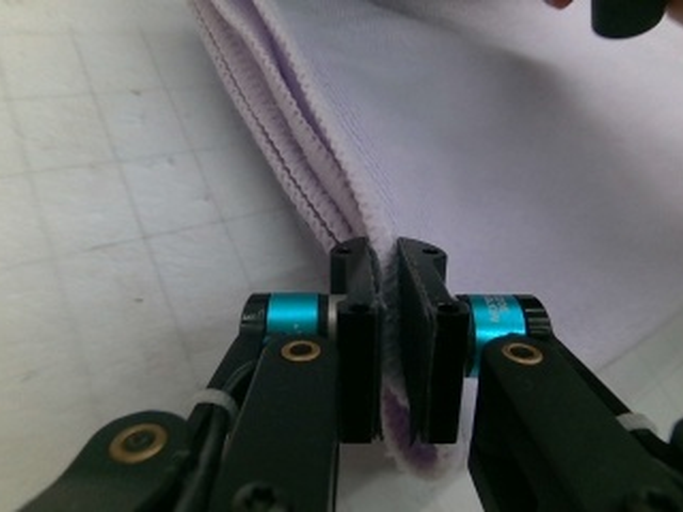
nearer of pixel (274, 35) and pixel (594, 178): Pixel (274, 35)
estimated depth of pixel (191, 278): 0.112m
distance camera to pixel (585, 150): 0.199m
depth of pixel (372, 423): 0.080m
far object pixel (336, 84) vs pixel (368, 306): Pixel (336, 84)
